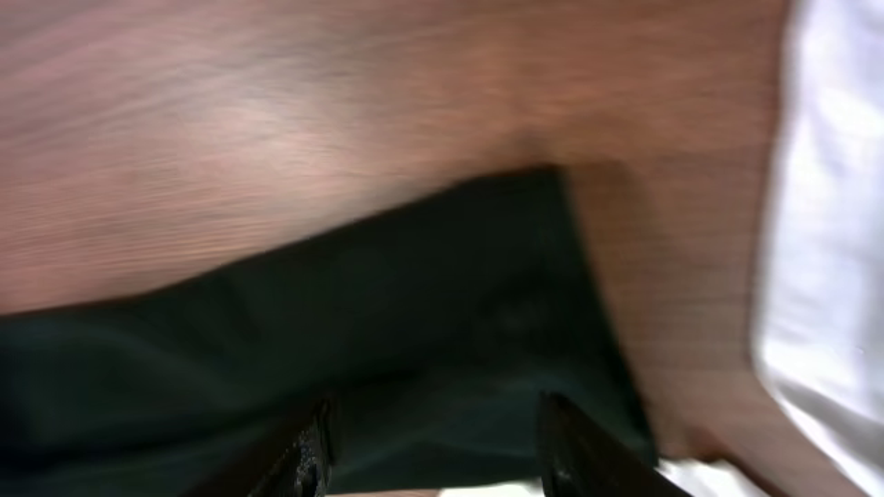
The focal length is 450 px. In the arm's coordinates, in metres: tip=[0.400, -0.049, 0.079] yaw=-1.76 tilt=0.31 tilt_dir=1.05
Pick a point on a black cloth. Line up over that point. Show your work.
Black cloth: pixel (421, 315)
Spot straight below the gripper: (504, 267)
Offset right in the image ≈ -0.035 m
Offset up in the image ≈ -0.027 m
Image right, in the arm's axes = (cos(yaw), sin(yaw)) = (cos(-1.76), sin(-1.76)) = (-0.188, -0.982)
Image up, in the arm's axes = (-sin(yaw), cos(yaw)) = (0.982, -0.188)
Move = offset right × image right + offset up × image up = -0.035 × (-0.188, -0.982) + (-0.027) × (0.982, -0.188) = (-0.020, 0.039) m
Goal = tip + move = (0.400, -0.049) + (-0.020, 0.039) = (0.380, -0.010) m
Distance to move = √((-0.020)² + 0.039²) = 0.044 m
Lined up before the move (within 0.02 m)? 0.044 ≥ 0.02, so no
